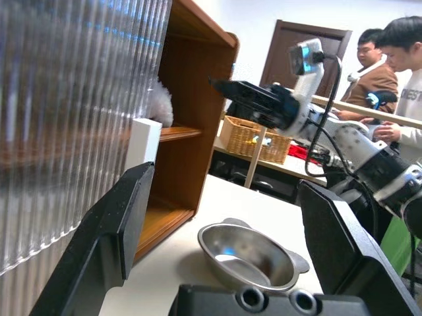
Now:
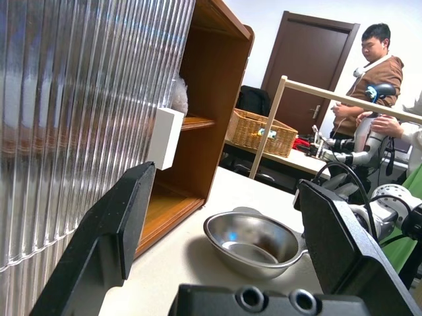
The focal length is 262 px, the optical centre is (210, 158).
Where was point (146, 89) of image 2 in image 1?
[118, 99]
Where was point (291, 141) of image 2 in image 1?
[286, 148]
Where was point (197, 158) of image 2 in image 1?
[186, 168]
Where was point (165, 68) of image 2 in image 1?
[139, 77]
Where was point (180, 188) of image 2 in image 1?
[170, 199]
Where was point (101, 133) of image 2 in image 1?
[68, 146]
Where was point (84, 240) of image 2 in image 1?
on the gripper
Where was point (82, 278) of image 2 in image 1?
on the gripper
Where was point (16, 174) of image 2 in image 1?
out of view
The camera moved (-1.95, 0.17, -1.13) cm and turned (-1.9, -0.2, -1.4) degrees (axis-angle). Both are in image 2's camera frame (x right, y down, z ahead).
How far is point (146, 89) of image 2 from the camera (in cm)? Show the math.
In image 1: (118, 99)
Lens distortion: small
Corrected for the turn = (118, 99) rotated by (1.9, 0.2, 1.4) degrees = (120, 88)
Parallax in x = 120 - 146 = -26 px
Pixels from centre = 120 - 210 = -90 px
Depth = (focal length · move right - pixels from centre · move ahead) / parallax = (262 · (-1.95) - (-90) · (-1.13)) / (-26) = (-510.9 - 101.7) / (-26) = -612.6 / (-26) = 23.6 cm
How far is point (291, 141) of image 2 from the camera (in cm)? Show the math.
In image 1: (286, 148)
Lens distortion: small
Corrected for the turn = (286, 148) rotated by (1.9, 0.2, 1.4) degrees = (287, 141)
Parallax in x = 287 - 291 = -4 px, too small to triangulate
Estimated depth ≈ 119.2 cm
